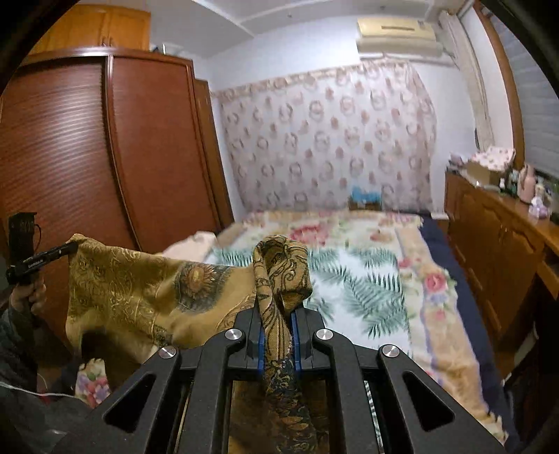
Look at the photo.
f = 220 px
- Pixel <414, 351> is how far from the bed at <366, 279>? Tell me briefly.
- A string stretched from the bed at <366, 279> to pixel <414, 351> would measure 1.1 ft.
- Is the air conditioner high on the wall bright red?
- No, it's cream-coloured.
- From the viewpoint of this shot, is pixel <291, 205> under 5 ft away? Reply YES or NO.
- NO
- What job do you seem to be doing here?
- Folding or spreading out a cloth.
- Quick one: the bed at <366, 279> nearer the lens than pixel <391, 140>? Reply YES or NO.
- YES
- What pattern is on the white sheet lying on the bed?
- It has a print of green leaves.
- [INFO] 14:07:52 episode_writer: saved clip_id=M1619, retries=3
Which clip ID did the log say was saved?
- M1619
